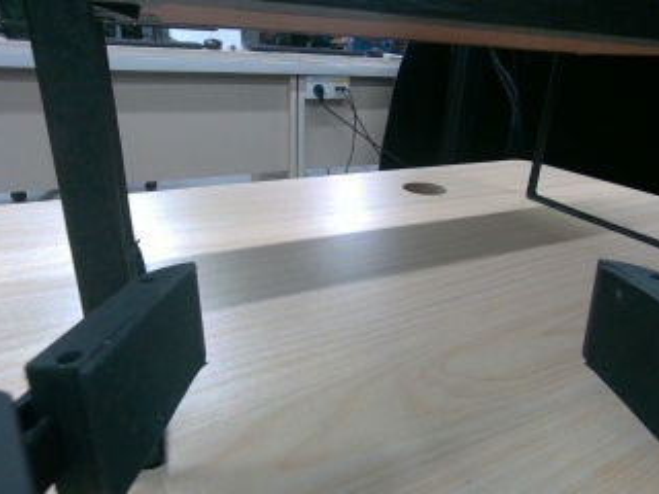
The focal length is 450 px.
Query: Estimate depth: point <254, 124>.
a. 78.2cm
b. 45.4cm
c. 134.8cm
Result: c. 134.8cm
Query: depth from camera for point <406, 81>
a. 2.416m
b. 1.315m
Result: b. 1.315m
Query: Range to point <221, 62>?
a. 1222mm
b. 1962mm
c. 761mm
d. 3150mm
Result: a. 1222mm
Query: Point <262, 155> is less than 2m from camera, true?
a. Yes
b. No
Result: a. Yes
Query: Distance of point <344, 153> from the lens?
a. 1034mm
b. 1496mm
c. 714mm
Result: b. 1496mm
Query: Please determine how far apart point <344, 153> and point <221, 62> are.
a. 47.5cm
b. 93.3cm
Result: a. 47.5cm
